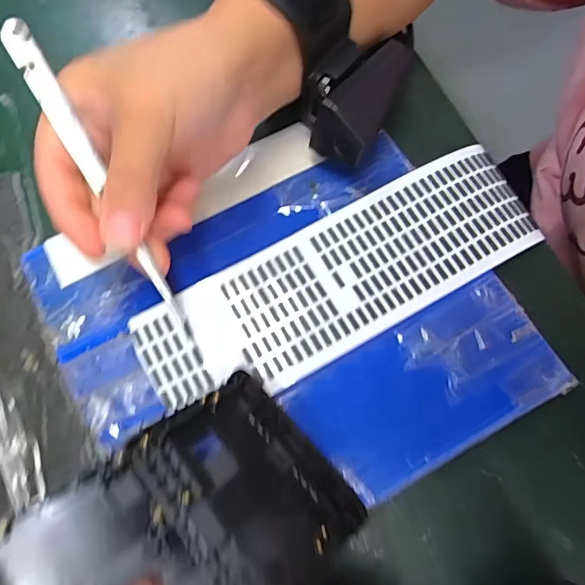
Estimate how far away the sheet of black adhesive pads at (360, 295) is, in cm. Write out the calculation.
Endpoints: (148, 381), (511, 191)
Real size ~ 20.5 cm
Size in the image = sqrt((511 - 148)**2 + (381 - 191)**2) = 410 px
Focal length ~ 470 px
Depth = focal length * real size / size in the image = 470 * 20.5 / 410 = 23.5 cm
